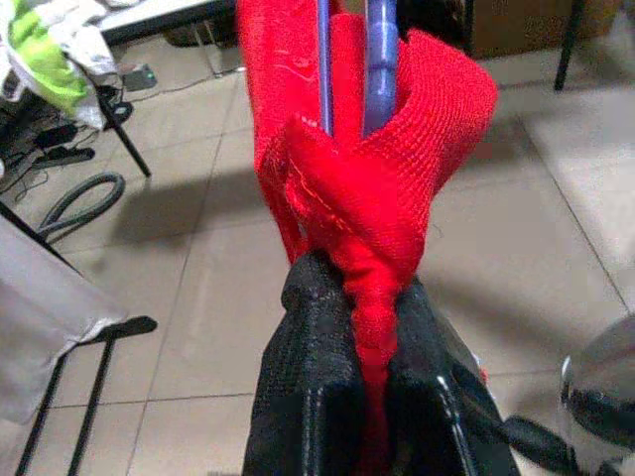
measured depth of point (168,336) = 1.053 m
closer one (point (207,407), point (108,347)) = Point (207,407)
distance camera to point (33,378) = 1.013 m
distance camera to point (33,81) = 0.668 m
